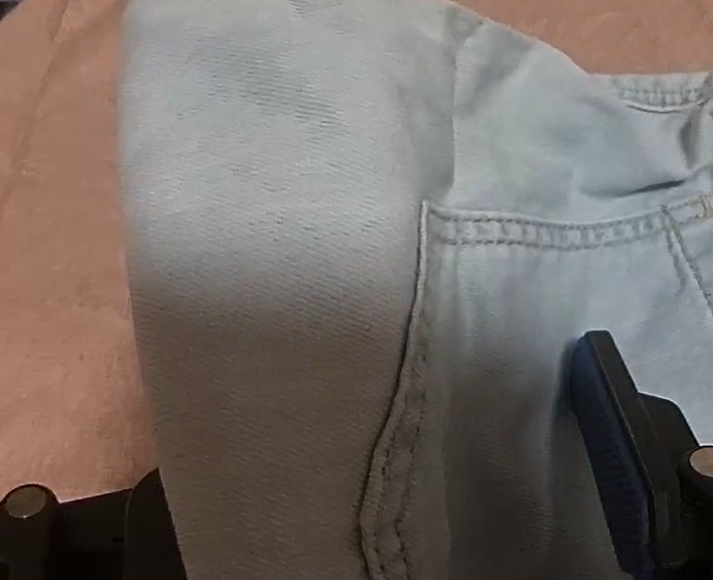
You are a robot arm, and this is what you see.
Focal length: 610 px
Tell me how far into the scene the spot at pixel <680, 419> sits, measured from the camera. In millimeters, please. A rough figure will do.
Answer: ~86 mm.
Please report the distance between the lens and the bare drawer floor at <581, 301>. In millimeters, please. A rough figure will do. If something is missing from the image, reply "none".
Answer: none
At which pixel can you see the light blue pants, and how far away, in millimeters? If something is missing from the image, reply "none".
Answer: <290, 146>, 92 mm
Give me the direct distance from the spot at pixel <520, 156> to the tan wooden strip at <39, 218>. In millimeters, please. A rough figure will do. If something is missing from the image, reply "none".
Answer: none
